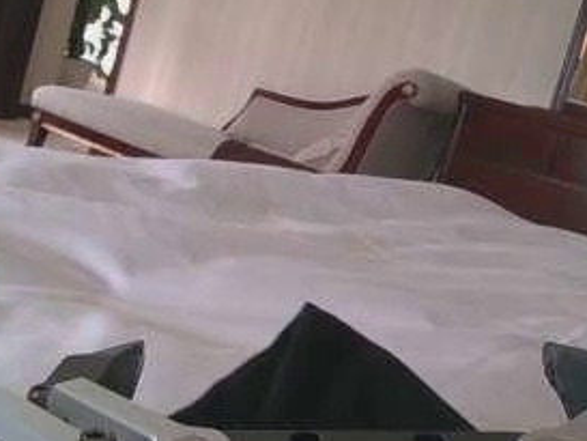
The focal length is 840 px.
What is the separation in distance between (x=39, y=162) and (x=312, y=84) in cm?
338.4

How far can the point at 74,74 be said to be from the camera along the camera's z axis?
5.34m

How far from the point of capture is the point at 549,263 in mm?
1015

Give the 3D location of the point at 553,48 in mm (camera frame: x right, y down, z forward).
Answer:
(1081, -716, 3439)

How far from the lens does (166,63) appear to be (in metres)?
4.46

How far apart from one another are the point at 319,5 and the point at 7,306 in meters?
3.76

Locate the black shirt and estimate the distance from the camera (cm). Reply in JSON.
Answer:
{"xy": [317, 386], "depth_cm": 26.4}

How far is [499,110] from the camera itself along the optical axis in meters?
3.08

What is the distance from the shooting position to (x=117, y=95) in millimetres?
4615

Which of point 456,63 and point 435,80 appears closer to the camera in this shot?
point 435,80

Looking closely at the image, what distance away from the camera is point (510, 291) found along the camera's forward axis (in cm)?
76.4

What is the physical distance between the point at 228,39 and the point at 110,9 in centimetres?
98.6

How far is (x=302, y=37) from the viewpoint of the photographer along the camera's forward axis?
4044 mm

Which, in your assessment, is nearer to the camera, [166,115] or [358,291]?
[358,291]

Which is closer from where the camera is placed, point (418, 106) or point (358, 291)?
point (358, 291)

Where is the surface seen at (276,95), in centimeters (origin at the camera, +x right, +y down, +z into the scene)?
(-8.2, -60.0, 401.3)

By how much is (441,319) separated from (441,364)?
0.11 metres

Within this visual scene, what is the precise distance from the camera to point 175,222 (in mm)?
647
